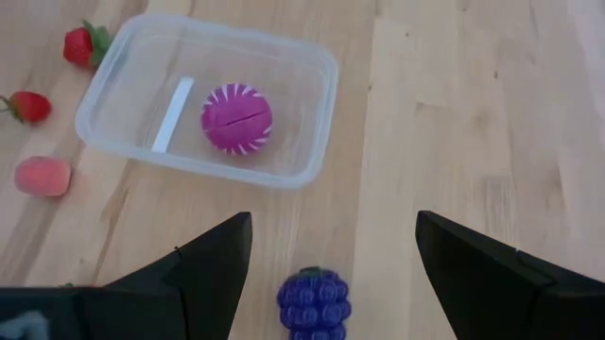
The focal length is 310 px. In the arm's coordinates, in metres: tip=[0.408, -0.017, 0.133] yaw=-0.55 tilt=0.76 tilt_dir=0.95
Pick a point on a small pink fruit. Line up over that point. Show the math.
Small pink fruit: at (43, 173)
Where the gripper would land: (304, 263)
Gap right in the picture: about -0.195 m
Gap up in the picture: about 0.058 m
Picture right, in the arm's axes = (cos(yaw), sin(yaw)) = (cos(-0.55), sin(-0.55)) = (0.853, -0.523)
Picture up, in the arm's axes = (-sin(yaw), cos(yaw)) = (0.523, 0.853)
Move = gap right * picture right + gap up * picture up = -0.195 * (0.853, -0.523) + 0.058 * (0.523, 0.853) = (-0.136, 0.151) m
Target = tip + move = (0.408, -0.017) + (-0.136, 0.151) = (0.272, 0.134) m
Length of the move = sqrt((-0.136)^2 + 0.151^2) = 0.203 m
Lined up before the move (within 0.02 m)? 0.203 >= 0.02, so no
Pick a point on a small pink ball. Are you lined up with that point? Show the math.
Small pink ball: at (236, 118)
Where the gripper would land: (304, 263)
Gap right in the picture: about -0.054 m
Gap up in the picture: about 0.097 m
Picture right, in the arm's axes = (cos(yaw), sin(yaw)) = (cos(-0.55), sin(-0.55)) = (0.853, -0.523)
Picture up, in the arm's axes = (-sin(yaw), cos(yaw)) = (0.523, 0.853)
Move = gap right * picture right + gap up * picture up = -0.054 * (0.853, -0.523) + 0.097 * (0.523, 0.853) = (0.005, 0.111) m
Target = tip + move = (0.408, -0.017) + (0.005, 0.111) = (0.413, 0.094) m
Length of the move = sqrt(0.005^2 + 0.111^2) = 0.111 m
Lined up (within 0.02 m)? 0.111 >= 0.02, so no
